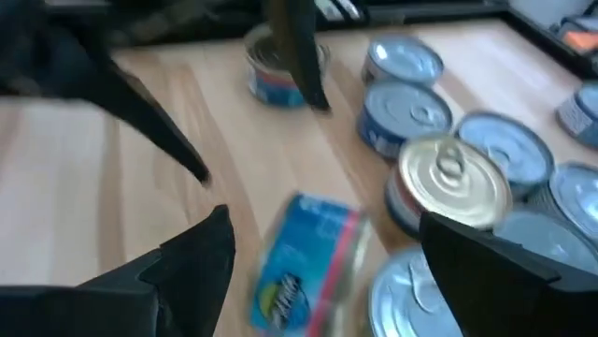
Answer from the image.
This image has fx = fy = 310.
> How far are the fingers' ends from the top lid seen at (455, 182)?
A: 8.6 cm B: 4.5 cm C: 16.2 cm
C
> How far are the fingers' ends from the silver-lidded tin seen at (402, 59)?
A: 43.6 cm B: 28.7 cm
B
